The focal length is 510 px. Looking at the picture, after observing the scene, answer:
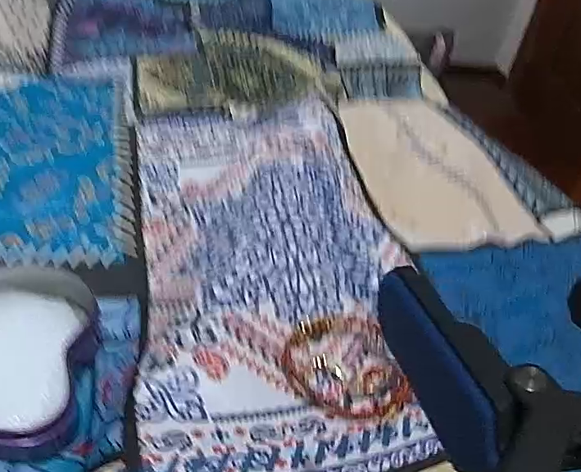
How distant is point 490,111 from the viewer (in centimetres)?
209.7

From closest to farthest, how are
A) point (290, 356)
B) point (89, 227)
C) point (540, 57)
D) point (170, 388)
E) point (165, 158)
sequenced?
point (170, 388)
point (290, 356)
point (89, 227)
point (165, 158)
point (540, 57)

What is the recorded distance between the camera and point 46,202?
0.306m

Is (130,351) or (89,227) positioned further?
(89,227)

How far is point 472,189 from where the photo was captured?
1.302 feet

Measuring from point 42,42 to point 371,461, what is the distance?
58.3 centimetres

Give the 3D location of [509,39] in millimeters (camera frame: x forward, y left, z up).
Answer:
(2132, -1096, 857)

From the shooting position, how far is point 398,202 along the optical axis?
0.363m

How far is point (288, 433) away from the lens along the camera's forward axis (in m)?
0.204

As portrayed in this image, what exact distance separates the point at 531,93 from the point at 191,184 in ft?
6.985

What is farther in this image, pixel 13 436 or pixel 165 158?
pixel 165 158

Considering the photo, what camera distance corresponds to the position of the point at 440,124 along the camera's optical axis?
0.493 metres

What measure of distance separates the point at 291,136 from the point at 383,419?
0.710 ft

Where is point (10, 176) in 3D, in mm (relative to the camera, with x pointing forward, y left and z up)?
(311, 194, 36)

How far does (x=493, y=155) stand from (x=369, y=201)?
19.0 centimetres

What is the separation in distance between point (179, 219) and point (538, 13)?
2210 mm

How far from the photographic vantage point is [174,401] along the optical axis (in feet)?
0.679

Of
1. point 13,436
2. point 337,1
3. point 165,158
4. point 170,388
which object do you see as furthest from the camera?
point 337,1

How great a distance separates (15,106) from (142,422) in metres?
0.323

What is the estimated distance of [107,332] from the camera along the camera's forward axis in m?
0.262

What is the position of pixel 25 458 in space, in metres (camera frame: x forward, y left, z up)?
(0.192, 0.111, -0.108)

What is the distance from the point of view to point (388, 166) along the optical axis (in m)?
0.403

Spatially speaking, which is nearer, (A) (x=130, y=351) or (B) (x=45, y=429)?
(B) (x=45, y=429)
